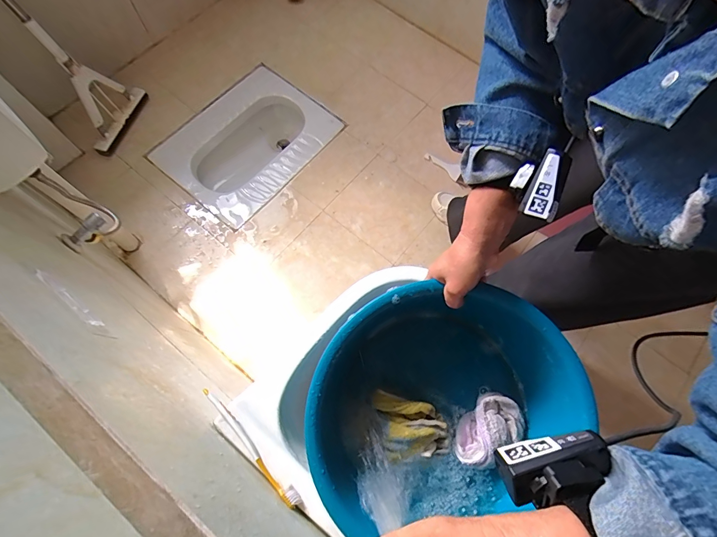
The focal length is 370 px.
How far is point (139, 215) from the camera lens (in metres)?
1.204

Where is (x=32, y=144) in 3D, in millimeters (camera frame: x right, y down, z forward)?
(-554, -212, 625)

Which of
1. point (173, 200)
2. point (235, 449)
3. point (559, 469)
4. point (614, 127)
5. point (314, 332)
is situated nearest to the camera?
point (559, 469)

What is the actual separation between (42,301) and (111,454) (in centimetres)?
24.2

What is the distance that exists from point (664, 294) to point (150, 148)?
148.9 cm

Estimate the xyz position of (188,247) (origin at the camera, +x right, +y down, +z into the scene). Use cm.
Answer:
(-55.2, -6.7, 119.1)

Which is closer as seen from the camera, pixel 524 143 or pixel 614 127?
pixel 614 127

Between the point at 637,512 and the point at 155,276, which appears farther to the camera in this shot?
the point at 155,276

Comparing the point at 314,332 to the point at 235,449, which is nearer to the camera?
the point at 235,449

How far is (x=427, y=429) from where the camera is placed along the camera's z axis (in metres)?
0.501

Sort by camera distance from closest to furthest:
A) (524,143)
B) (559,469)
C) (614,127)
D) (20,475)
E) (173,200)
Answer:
(20,475), (559,469), (614,127), (524,143), (173,200)

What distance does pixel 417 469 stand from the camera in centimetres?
50.7

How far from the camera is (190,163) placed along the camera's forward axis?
1.292 meters

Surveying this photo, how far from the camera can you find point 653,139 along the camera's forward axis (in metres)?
0.250

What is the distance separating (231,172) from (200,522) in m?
1.302

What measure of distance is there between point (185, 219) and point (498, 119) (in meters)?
1.103

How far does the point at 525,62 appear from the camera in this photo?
36.0cm

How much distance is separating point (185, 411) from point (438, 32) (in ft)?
5.370

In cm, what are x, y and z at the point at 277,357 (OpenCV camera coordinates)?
(-24.1, 26.5, 109.6)

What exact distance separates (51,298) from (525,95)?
0.574 m

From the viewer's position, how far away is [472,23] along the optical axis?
1535 mm

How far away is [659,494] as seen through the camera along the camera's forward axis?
0.208 m

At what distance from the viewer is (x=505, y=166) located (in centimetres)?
39.2
